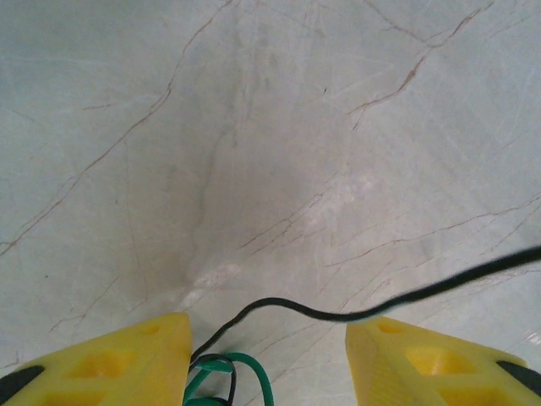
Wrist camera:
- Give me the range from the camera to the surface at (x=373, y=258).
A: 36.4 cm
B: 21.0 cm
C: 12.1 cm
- C
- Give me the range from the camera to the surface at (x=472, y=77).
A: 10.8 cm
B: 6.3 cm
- A
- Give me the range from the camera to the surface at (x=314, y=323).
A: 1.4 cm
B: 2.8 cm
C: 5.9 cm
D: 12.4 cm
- D
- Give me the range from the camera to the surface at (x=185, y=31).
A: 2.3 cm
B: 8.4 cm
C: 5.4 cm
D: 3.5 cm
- B
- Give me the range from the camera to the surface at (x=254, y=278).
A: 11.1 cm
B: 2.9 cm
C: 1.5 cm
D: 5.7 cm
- A
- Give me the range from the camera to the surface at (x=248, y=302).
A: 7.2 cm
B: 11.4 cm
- B
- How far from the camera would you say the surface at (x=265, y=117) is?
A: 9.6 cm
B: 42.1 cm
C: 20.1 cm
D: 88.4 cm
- A
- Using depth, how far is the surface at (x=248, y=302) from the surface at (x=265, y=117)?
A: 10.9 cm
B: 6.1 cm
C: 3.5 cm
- B
